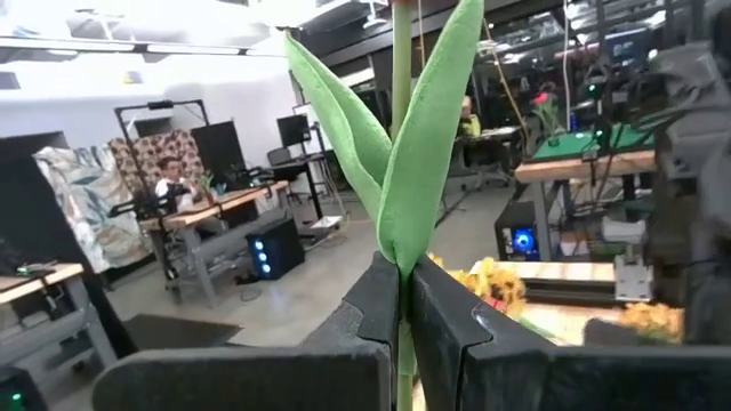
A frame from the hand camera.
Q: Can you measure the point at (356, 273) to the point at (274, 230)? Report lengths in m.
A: Approx. 0.90 meters.
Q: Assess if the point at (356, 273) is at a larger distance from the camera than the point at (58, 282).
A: Yes.
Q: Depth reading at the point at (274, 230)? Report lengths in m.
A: Approx. 3.51 meters.
